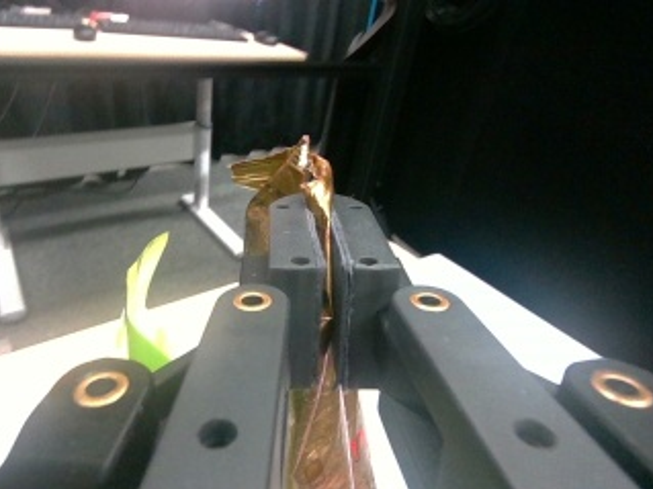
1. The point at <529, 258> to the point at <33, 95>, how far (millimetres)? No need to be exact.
1676
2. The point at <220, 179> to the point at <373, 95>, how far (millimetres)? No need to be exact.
1094
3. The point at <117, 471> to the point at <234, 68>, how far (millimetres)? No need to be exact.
1131
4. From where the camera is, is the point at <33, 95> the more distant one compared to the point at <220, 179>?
No
